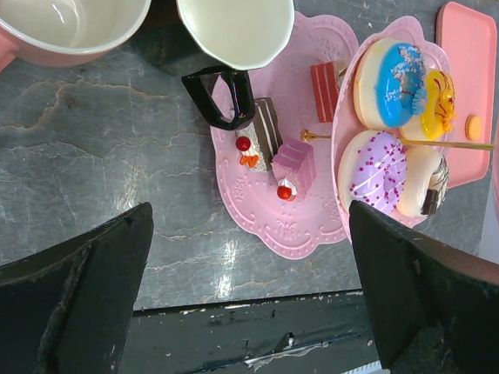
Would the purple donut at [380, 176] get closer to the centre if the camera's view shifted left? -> no
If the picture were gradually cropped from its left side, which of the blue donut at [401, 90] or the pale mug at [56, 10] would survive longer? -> the blue donut
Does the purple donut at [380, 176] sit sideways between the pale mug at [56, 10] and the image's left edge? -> no
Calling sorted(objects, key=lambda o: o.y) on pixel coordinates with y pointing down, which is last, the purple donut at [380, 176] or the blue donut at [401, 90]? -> the purple donut
